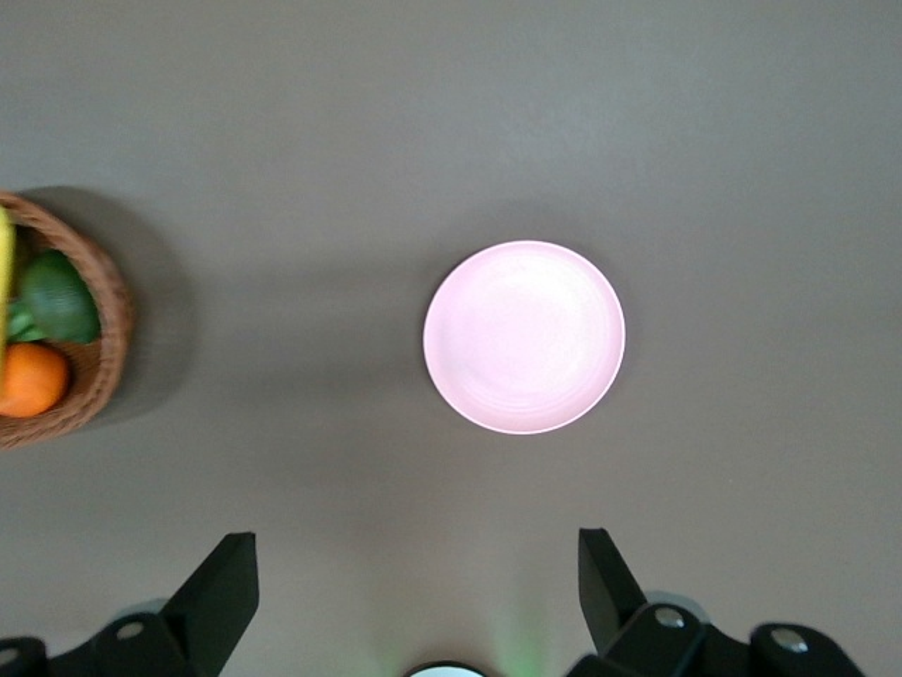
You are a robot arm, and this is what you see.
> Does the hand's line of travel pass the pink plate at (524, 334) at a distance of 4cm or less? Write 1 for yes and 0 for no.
0
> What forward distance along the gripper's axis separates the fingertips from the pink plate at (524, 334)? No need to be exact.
0.40m.
